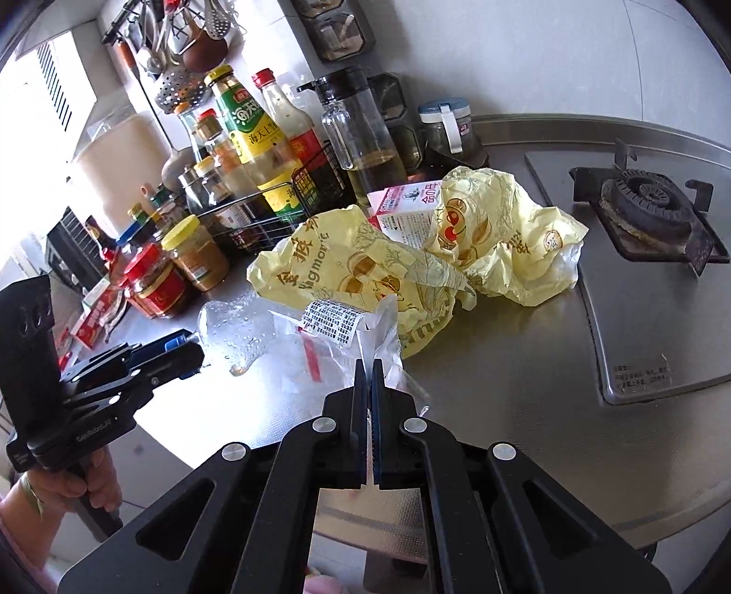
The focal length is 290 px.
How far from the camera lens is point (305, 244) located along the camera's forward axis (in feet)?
0.590

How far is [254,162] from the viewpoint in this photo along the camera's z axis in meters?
0.303

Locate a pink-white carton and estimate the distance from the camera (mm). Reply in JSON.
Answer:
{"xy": [406, 211], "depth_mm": 247}

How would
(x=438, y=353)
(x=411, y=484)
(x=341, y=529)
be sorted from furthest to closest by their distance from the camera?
(x=438, y=353)
(x=341, y=529)
(x=411, y=484)

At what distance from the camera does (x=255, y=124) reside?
0.903 ft

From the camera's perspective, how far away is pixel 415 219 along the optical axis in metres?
0.249

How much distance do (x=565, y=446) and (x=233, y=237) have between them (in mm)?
477

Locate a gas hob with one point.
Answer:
(645, 211)

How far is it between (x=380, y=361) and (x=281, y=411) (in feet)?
0.464

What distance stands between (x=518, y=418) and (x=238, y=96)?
1.345 ft

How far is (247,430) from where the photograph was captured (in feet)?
0.691

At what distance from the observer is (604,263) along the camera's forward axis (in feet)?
0.606

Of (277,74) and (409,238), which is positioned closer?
(409,238)

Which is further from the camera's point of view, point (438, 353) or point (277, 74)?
point (277, 74)

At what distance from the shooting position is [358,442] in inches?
2.92

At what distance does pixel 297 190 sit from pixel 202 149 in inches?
9.51

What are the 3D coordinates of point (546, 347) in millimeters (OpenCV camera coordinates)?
(130, 36, 175)

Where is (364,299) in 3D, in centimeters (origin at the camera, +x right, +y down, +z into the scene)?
(-0.1, 0.2, 17.9)

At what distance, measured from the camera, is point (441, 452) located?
65 mm
